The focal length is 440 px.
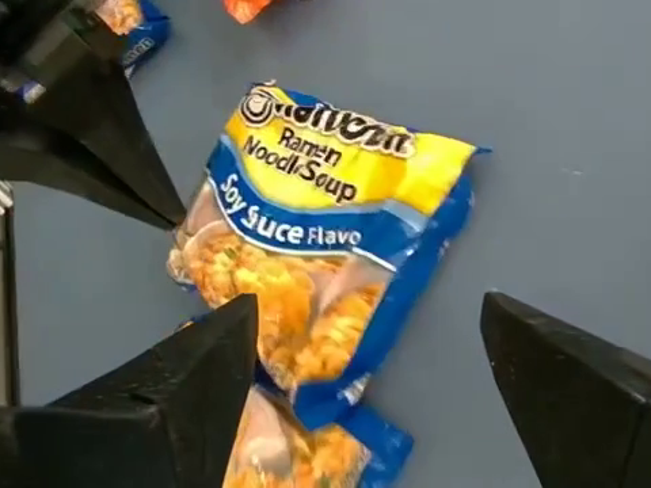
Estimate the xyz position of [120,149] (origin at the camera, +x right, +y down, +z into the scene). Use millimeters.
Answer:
(-81, -37, 176)

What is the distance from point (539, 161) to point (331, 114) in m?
0.08

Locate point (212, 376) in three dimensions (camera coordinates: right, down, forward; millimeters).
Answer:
(-19, 23, 77)

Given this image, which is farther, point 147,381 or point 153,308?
point 153,308

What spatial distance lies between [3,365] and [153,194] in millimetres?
225

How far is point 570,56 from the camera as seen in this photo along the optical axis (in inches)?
6.19

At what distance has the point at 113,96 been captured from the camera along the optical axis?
17.0cm

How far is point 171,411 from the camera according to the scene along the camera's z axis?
6.2 centimetres

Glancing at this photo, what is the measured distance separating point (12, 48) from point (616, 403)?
19.2 cm

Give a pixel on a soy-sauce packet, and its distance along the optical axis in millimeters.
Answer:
[320, 258], 157 millimeters

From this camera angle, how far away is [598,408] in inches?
2.60

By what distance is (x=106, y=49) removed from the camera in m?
0.16

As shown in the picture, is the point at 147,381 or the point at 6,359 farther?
the point at 6,359

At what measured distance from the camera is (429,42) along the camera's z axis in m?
0.19

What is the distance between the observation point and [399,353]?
6.56 inches

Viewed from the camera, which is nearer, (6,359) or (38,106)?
(38,106)

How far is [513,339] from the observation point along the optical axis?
90mm

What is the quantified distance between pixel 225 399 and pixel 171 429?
2.1cm
